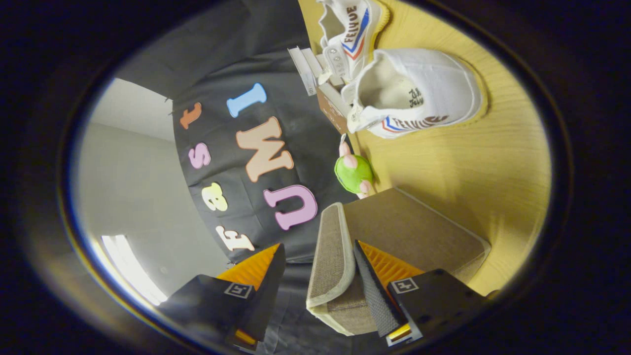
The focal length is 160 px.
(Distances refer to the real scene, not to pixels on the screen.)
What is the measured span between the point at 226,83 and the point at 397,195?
1.34m

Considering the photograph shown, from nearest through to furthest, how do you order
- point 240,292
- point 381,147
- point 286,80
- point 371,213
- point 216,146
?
1. point 240,292
2. point 371,213
3. point 381,147
4. point 286,80
5. point 216,146

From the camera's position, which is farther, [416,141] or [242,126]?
[242,126]

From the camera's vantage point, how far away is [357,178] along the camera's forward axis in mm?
486

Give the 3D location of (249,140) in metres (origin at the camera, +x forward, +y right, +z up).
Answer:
(0.940, -0.448, 0.316)

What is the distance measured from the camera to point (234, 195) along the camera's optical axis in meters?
1.03

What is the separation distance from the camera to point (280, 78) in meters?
0.82

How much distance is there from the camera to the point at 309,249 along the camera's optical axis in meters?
1.08

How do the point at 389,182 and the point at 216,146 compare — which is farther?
the point at 216,146

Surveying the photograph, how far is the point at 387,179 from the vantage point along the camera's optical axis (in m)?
0.40

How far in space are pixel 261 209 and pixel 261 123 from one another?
0.66 m

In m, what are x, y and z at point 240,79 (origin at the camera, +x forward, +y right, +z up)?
(0.824, -0.567, 0.862)

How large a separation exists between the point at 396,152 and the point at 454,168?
16.4 cm

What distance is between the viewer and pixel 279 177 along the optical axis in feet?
3.23

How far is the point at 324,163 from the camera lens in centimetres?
95.4

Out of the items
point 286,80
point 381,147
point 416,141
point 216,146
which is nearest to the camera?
point 416,141

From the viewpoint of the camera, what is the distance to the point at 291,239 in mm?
1076

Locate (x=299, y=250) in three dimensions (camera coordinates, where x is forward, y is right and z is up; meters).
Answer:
(1.088, -0.139, -0.559)

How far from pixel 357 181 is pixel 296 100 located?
2.410 feet

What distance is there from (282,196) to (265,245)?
0.49 meters

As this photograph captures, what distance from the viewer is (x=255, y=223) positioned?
1069 mm

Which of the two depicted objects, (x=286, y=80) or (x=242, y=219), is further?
(x=242, y=219)

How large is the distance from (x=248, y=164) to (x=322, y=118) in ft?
1.88
